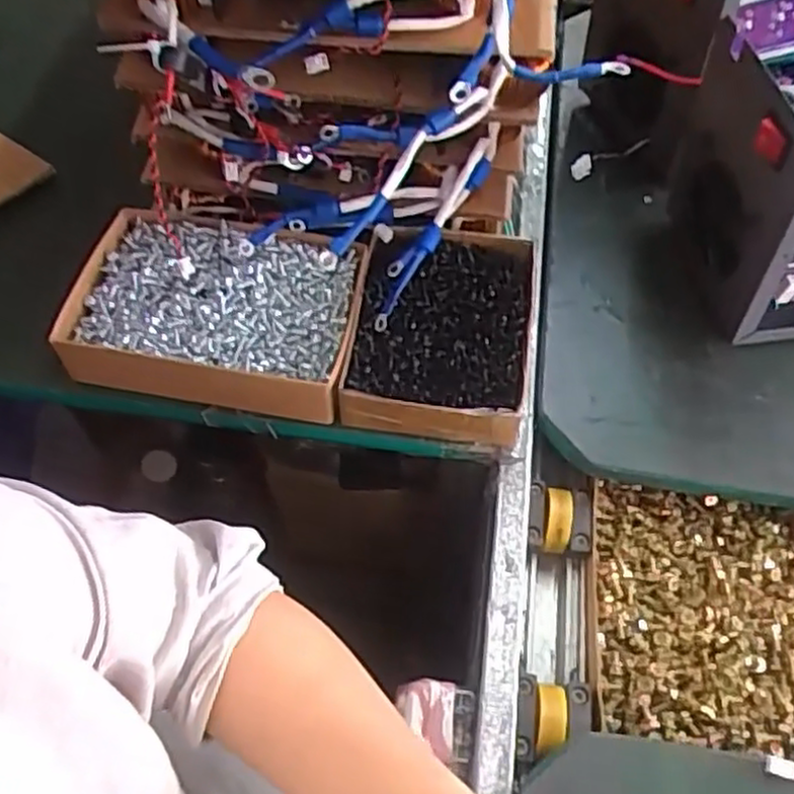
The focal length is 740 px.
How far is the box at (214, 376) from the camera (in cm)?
58.0
